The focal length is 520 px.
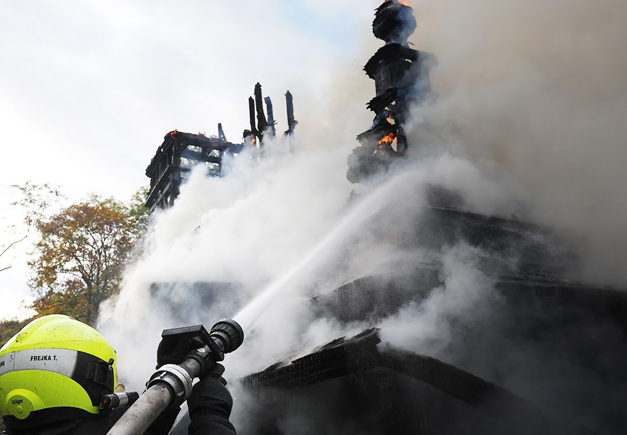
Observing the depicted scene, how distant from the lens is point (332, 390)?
16.5 feet

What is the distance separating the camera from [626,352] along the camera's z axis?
292 inches

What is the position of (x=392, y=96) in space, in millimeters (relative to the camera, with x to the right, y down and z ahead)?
(1316, -2015, 8914)

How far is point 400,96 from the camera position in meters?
8.96

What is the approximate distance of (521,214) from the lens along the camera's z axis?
323 inches

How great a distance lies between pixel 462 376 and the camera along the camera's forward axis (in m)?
5.09

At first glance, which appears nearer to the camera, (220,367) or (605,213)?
(220,367)

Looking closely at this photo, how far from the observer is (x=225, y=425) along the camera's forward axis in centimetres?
208

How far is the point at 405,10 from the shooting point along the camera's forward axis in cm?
931

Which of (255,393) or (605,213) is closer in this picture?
(255,393)

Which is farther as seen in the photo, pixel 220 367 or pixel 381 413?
pixel 381 413

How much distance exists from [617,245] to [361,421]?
5413mm

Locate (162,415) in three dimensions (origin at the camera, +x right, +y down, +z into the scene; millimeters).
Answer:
(-670, 874, 2242)

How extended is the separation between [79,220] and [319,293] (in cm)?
2280

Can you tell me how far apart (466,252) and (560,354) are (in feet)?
6.01

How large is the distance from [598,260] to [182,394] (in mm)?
7690

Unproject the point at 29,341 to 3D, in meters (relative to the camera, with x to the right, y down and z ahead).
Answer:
(-1.13, 0.50, 2.03)

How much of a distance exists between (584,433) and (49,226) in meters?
25.5

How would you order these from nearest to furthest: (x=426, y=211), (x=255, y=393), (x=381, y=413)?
(x=381, y=413), (x=255, y=393), (x=426, y=211)

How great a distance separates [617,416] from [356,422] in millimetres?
4431

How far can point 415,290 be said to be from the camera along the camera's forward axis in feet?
20.1

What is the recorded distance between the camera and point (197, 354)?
2159mm

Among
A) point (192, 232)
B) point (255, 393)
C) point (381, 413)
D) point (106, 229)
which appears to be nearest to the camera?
point (381, 413)
